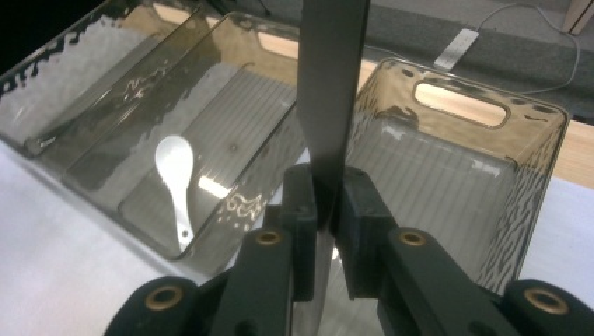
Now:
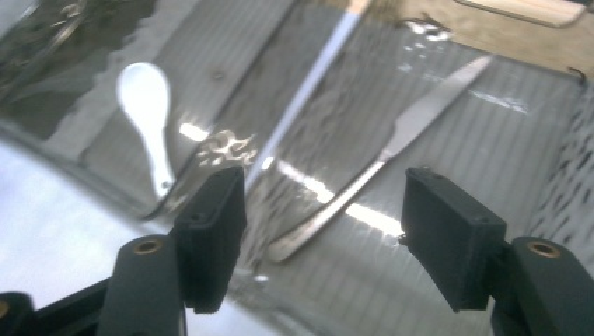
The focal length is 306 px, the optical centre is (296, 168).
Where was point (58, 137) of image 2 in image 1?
[104, 191]
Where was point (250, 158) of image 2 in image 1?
[254, 216]
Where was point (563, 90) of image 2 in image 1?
[502, 172]
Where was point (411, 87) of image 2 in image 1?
[385, 164]
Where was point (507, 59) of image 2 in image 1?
[460, 147]
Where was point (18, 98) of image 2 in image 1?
[85, 162]
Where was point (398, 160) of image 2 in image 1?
hidden
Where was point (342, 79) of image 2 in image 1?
hidden
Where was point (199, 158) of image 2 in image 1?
[217, 216]
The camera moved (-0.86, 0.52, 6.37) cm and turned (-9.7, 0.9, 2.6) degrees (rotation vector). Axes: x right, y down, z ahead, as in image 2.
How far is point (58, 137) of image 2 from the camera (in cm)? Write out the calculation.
Same point in image 1: (104, 191)
Lens distortion: small
Corrected for the turn = (104, 191) rotated by (9.7, -0.9, -2.6) degrees = (97, 148)
Disparity in x = 97 - 58 = 39 px
Pixels from centre = 97 - 296 = -199 px
Depth = (focal length * move right - pixels from centre * move ahead) / disparity = (306 * (-0.86) - (-199) * 6.37) / 39 = (-263.16 - (-1267.63)) / 39 = 1004.47 / 39 = 25.8 cm
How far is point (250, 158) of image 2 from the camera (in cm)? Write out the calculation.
Same point in image 1: (254, 216)
Lens distortion: small
Corrected for the turn = (254, 216) rotated by (9.7, -0.9, -2.6) degrees = (251, 166)
Disparity in y = 166 - 158 = 8 px, too small to triangulate
Estimated depth ≈ 23.2 cm
